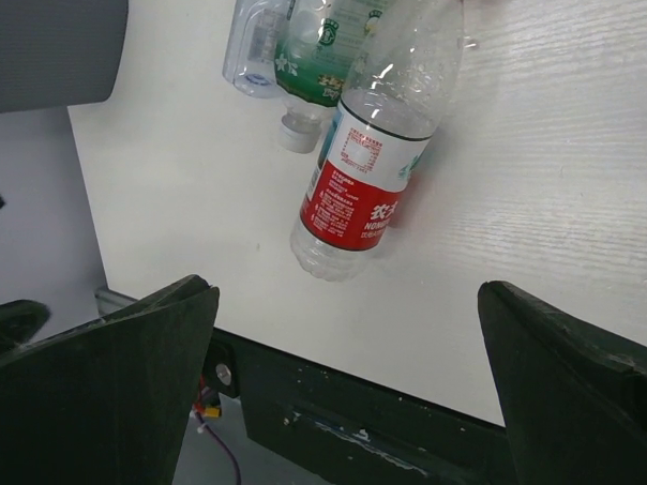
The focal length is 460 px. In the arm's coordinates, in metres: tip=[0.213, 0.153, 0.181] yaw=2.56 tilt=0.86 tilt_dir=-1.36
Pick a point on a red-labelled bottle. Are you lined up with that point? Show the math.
Red-labelled bottle: pixel (392, 105)
Spot straight below the gripper: (534, 189)
Gap right in the image ≈ -0.069 m
Gap up in the image ≈ 0.048 m
Image right, in the arm's axes = (cos(yaw), sin(yaw)) = (cos(2.56), sin(2.56)) = (-0.836, 0.549)
Image up, in the arm's axes = (-sin(yaw), cos(yaw)) = (-0.549, -0.836)
Move = gap right * image right + gap up * image up = -0.069 * (-0.836, 0.549) + 0.048 * (-0.549, -0.836) = (0.031, -0.078) m
New position = tip + move = (0.213, 0.153) + (0.031, -0.078) = (0.244, 0.075) m
Length of the move = sqrt(0.031^2 + (-0.078)^2) = 0.084 m
Lined up (within 0.02 m)? 0.084 >= 0.02, so no
